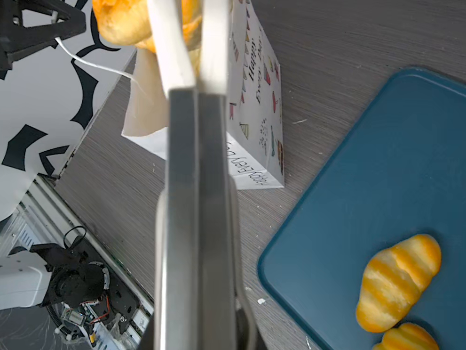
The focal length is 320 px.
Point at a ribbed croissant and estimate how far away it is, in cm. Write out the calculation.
Pixel: (398, 274)
Edge pixels: (360, 324), (428, 235)
Apparent size = √((428 - 360)² + (324 - 235)²) = 112 px
Actual size ≈ 13.1 cm
Distance = focal length × actual size / apparent size = 320 × 13.1 / 112 = 37.4 cm
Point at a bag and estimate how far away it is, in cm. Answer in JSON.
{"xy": [254, 72], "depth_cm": 38.3}
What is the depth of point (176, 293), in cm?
6.5
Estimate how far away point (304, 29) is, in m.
0.58
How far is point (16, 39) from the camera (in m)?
0.29
